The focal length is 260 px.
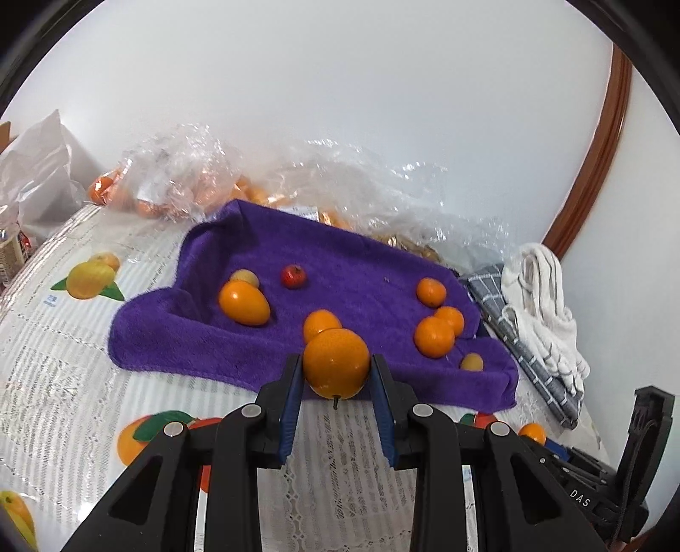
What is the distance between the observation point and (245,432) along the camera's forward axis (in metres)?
0.065

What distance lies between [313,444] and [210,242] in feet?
0.607

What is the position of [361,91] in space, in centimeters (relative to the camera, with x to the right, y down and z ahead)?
(3.7, -31.0, 31.0)

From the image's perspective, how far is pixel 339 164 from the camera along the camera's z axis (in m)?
0.351

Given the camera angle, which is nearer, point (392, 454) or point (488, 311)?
point (392, 454)

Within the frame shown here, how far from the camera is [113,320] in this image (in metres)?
0.129

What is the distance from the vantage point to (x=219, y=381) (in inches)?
6.19

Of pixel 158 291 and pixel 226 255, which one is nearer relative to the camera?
pixel 158 291

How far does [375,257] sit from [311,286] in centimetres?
12.0

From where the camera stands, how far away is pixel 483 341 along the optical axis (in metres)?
0.282

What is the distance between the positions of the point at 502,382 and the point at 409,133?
1.269 feet

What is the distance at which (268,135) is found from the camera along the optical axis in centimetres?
33.9

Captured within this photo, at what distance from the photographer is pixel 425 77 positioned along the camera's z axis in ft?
0.969

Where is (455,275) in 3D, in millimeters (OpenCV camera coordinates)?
(222, -35, 453)

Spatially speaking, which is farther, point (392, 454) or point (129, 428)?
point (129, 428)

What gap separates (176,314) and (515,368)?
318 mm

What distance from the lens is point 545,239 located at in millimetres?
538

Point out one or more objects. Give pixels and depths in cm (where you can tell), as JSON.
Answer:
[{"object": "small red fruit", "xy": [293, 276], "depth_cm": 24.4}, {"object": "white paper bag", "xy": [38, 169]}, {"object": "egg-shaped orange fruit", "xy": [244, 304], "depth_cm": 18.5}, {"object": "purple towel", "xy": [178, 339], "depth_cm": 13.7}]
